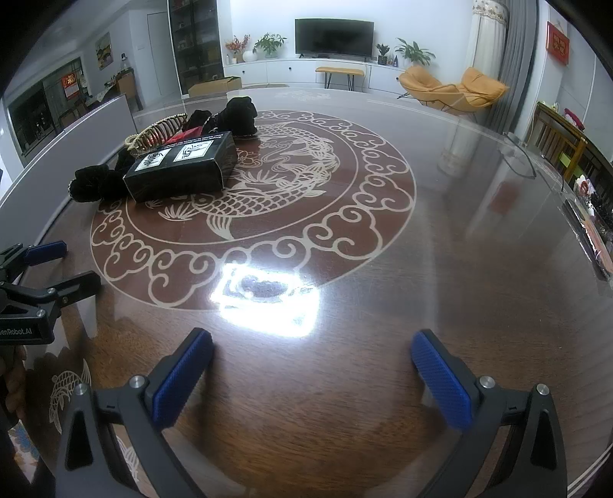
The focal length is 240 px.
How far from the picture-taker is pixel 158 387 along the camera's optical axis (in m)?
0.064

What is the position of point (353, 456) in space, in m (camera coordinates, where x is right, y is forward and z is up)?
(0.019, 0.086, -0.093)

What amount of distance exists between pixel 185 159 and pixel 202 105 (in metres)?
0.398

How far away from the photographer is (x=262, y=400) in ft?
0.341

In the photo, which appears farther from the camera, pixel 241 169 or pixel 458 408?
pixel 241 169

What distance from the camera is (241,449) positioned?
3.44 inches

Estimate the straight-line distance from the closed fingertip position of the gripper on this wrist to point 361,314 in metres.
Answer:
0.027

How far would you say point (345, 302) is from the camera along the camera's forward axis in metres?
0.136

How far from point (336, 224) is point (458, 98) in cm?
174.6

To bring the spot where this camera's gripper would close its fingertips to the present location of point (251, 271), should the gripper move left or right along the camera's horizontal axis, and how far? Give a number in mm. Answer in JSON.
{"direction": "left", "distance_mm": 40}

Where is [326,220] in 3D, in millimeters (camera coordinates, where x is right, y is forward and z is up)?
(10, 175, 32)

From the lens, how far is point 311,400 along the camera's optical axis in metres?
0.104

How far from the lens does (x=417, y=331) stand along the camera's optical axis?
0.370ft

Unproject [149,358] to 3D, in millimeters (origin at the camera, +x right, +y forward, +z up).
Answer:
(-97, 109, -56)

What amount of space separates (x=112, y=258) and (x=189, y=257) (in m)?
0.086

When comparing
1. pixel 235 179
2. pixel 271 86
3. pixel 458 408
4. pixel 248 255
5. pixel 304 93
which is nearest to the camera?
pixel 458 408

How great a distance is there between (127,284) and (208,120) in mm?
235

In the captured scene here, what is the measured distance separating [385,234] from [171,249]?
0.160 m

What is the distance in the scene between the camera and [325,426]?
96 mm

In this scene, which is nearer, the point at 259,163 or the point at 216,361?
the point at 216,361

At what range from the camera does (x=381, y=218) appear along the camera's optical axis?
6.95 inches

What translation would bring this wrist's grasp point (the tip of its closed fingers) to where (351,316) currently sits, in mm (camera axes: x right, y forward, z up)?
(20, 2, 7)

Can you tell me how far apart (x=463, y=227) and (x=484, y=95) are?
200.8cm

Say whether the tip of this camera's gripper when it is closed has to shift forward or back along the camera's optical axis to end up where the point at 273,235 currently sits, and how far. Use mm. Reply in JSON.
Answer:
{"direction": "forward", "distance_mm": 37}

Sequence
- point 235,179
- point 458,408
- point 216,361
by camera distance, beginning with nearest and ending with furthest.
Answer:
point 458,408, point 216,361, point 235,179

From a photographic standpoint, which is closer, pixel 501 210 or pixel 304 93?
pixel 501 210

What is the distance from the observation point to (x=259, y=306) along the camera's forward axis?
0.134m
